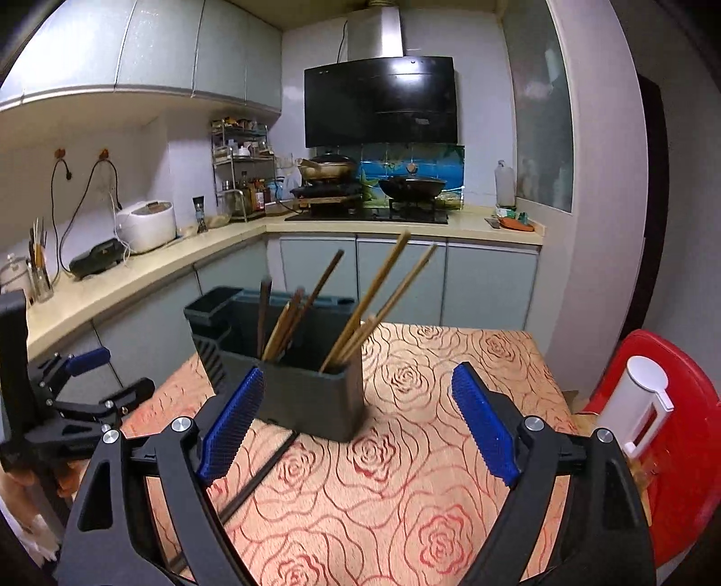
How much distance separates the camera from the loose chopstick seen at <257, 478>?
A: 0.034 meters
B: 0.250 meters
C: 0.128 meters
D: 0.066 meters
B
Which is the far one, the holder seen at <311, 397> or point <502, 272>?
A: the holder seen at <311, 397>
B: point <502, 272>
B
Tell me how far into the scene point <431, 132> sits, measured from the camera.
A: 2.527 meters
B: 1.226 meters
B
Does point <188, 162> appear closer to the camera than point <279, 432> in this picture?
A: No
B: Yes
A
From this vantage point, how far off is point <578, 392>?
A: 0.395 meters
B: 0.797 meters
B
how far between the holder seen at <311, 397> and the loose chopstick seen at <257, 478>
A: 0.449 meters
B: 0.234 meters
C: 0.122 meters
C
